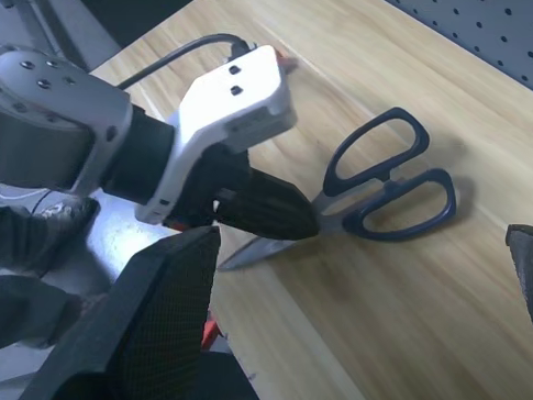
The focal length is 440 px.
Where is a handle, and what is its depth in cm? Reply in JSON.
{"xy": [336, 186], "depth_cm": 32.0}
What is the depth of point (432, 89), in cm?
35.3
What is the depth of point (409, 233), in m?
0.294
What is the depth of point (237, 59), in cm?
21.9
